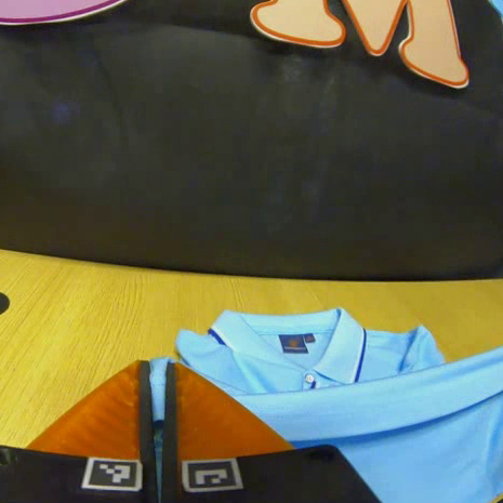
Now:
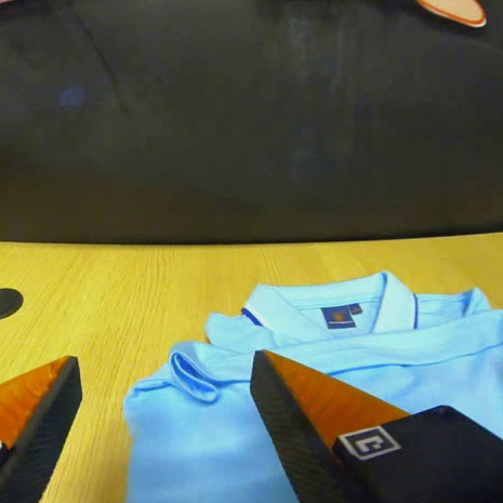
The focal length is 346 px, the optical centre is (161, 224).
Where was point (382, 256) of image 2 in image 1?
[339, 295]
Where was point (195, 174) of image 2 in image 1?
[178, 206]
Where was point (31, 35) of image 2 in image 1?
[51, 60]
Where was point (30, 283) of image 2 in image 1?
[17, 289]
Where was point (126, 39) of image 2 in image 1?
[135, 77]
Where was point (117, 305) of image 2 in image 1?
[95, 316]
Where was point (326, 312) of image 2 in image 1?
[283, 338]
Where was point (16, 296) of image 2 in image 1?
[3, 299]
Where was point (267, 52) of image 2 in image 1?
[259, 103]
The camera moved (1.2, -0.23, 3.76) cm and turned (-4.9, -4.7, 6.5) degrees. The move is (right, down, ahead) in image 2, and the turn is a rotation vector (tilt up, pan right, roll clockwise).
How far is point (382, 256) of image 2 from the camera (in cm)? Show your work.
Same point in image 1: (339, 295)
Lens distortion: too large to triangulate
Estimated depth ≈ 35.0 cm
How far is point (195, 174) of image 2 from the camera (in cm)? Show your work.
Same point in image 1: (178, 206)
Lens distortion: too large to triangulate
Estimated depth ≈ 35.7 cm
